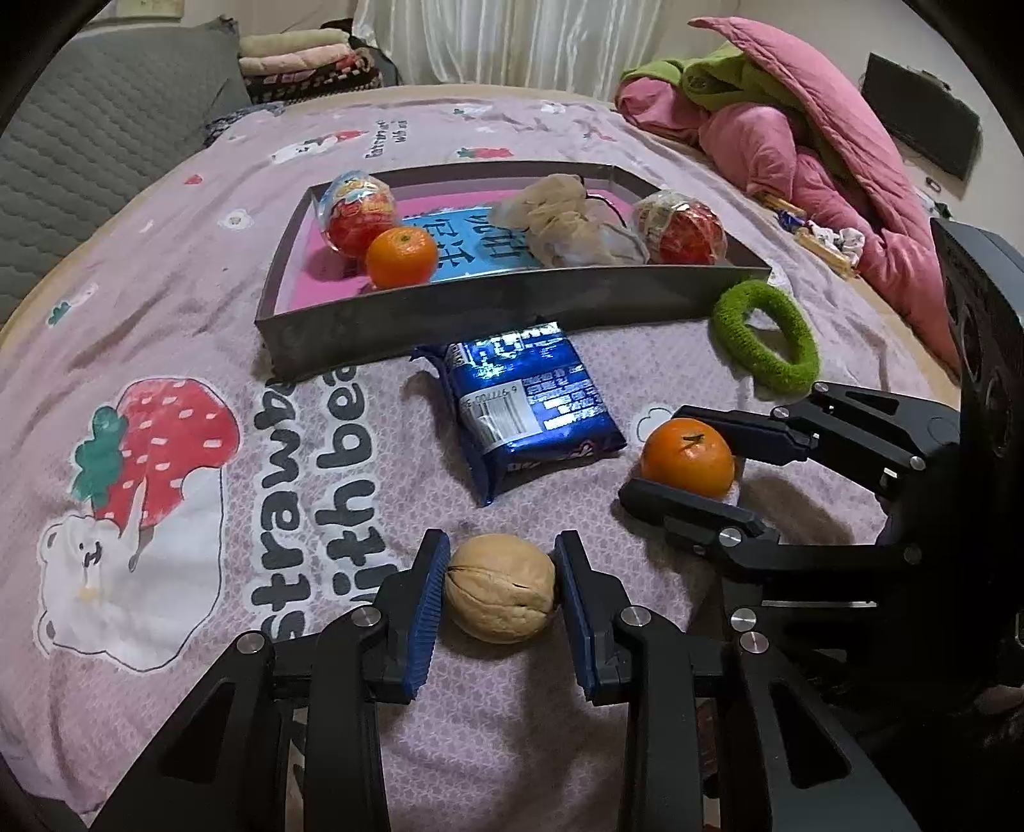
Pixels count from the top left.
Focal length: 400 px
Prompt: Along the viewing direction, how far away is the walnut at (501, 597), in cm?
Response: 9.6 cm.

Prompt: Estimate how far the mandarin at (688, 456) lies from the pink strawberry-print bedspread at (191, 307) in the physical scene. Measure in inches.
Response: 12.2 in.

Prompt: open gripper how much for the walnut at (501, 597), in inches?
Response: 1.2 in.

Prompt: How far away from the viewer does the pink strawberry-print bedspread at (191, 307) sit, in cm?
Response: 20.0 cm.

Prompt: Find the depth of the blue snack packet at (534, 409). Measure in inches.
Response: 5.7 in.

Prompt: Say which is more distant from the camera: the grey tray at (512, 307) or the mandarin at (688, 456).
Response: The grey tray.

